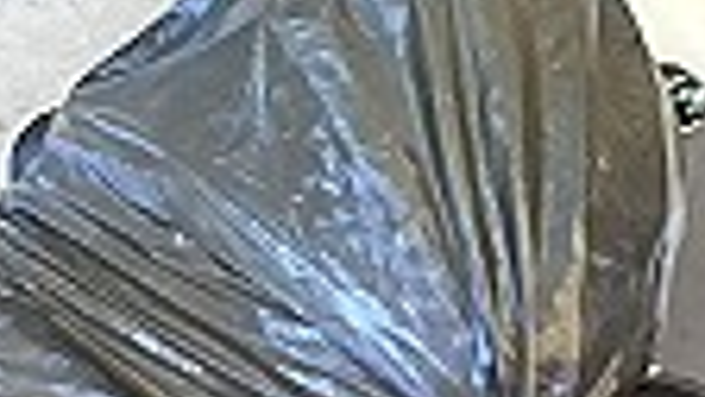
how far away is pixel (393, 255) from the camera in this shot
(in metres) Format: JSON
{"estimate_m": 0.126}
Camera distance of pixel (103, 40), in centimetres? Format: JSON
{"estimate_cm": 70.0}
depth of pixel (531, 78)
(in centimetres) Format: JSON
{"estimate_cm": 14.6}
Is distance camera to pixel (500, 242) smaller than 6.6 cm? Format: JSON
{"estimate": false}
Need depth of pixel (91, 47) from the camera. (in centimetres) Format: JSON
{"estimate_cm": 69.5}
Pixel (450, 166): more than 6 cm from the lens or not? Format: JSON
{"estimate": true}
